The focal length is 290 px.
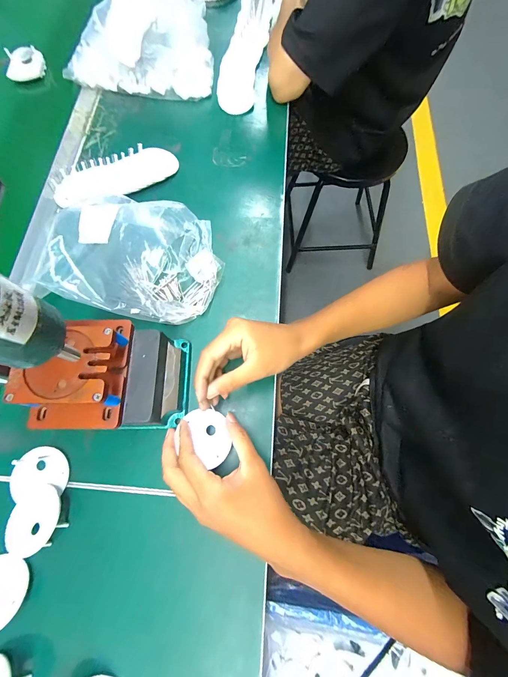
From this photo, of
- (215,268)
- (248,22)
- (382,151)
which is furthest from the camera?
(382,151)

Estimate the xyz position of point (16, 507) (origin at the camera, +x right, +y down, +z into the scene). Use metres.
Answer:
(-0.255, 0.181, 0.307)

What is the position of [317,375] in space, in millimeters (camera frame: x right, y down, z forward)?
(114, 67, 510)

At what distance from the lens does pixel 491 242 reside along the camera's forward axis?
26.7cm

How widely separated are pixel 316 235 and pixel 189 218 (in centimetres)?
118.4

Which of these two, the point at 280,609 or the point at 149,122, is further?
the point at 149,122

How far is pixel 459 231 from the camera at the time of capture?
31.1 cm

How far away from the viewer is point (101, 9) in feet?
1.566

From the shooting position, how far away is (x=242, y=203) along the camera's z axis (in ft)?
1.449

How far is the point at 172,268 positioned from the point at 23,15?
1.211 metres

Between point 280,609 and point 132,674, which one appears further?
point 280,609

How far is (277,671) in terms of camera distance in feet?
1.816

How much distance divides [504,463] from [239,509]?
21.9 centimetres

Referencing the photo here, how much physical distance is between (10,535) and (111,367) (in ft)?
0.675

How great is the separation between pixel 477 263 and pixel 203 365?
28.6cm

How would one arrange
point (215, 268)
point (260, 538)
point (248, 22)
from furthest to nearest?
point (248, 22) > point (215, 268) > point (260, 538)

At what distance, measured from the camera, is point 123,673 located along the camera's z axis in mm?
267

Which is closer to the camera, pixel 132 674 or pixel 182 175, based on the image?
pixel 132 674

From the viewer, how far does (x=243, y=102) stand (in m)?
0.510

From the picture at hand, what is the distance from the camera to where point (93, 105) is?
19.98 inches

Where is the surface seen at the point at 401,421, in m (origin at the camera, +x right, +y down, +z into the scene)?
(0.189, 0.106, 0.366)

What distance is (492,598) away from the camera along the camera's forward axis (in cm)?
21.6

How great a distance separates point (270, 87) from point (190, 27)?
0.640 feet
